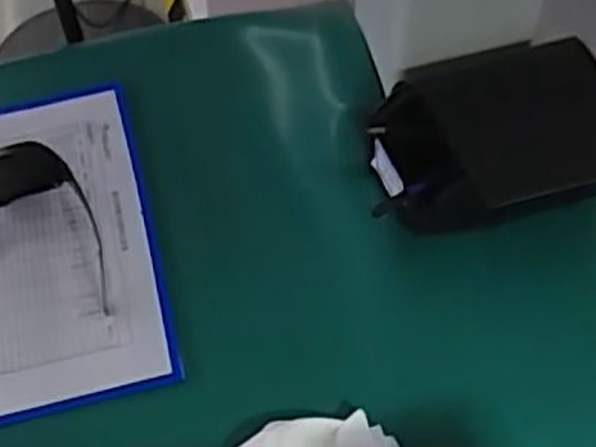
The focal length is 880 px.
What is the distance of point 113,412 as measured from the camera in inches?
24.02

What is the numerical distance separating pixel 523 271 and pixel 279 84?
27.5 centimetres

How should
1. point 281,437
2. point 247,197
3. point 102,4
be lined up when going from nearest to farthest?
point 281,437, point 247,197, point 102,4

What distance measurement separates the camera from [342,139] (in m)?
0.731

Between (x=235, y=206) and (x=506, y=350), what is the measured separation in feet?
0.841

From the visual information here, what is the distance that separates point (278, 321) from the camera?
663 mm

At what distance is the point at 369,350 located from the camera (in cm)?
62.6

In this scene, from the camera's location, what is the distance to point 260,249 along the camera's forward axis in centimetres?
70.4

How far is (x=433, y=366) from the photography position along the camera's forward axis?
1.997 ft

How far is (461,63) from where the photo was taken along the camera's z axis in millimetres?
700

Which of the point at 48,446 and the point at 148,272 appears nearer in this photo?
the point at 48,446

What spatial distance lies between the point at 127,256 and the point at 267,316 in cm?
12.1

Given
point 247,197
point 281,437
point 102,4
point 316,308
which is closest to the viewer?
point 281,437

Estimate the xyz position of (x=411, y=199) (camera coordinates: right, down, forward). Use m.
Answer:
(0.083, -0.017, 0.646)

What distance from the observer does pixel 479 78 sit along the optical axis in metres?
0.681

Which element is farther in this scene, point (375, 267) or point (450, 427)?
point (375, 267)

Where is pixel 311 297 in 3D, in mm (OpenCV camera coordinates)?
(10, 56, 669)

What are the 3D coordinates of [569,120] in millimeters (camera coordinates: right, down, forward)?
(198, -75, 650)

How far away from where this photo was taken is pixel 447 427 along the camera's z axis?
0.585 m

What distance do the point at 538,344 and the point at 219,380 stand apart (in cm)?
22.4

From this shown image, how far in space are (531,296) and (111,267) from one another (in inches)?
12.37
